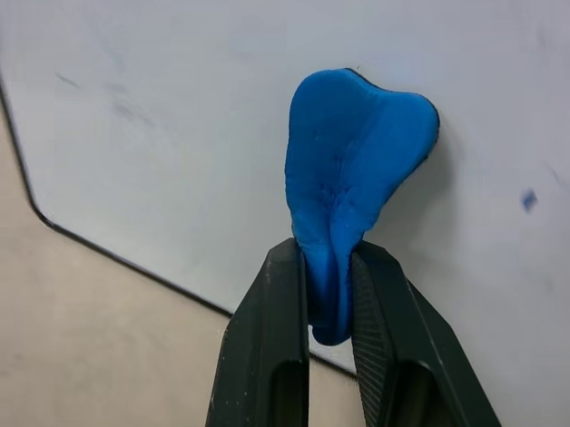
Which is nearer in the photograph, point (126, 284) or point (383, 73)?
point (383, 73)

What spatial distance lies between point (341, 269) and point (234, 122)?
59 mm

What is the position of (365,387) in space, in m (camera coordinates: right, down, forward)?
(0.017, 0.037, 0.075)

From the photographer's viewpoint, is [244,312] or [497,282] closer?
[244,312]

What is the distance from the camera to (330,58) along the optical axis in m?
0.099

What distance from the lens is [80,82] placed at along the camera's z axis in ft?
0.453

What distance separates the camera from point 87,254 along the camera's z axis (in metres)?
0.187

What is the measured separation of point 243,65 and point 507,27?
0.222 feet

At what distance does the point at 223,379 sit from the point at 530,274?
88 millimetres

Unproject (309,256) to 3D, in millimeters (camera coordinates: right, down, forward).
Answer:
(6, 10, 88)

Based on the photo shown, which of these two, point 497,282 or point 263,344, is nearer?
point 263,344

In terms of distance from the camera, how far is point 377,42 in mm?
94

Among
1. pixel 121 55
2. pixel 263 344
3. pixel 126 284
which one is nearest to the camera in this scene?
pixel 263 344

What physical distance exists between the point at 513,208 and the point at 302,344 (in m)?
0.070

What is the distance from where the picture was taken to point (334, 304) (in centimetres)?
8.8

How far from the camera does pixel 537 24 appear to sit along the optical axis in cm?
7.8

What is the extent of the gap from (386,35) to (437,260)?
0.066 m

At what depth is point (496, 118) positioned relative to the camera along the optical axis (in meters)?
0.088

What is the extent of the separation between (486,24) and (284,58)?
0.051 metres

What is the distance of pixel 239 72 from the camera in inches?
4.21

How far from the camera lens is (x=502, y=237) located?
0.322ft

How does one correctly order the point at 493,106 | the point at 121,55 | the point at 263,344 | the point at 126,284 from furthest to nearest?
the point at 126,284, the point at 121,55, the point at 493,106, the point at 263,344

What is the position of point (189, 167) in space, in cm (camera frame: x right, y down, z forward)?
(-3.5, -1.7, 13.2)
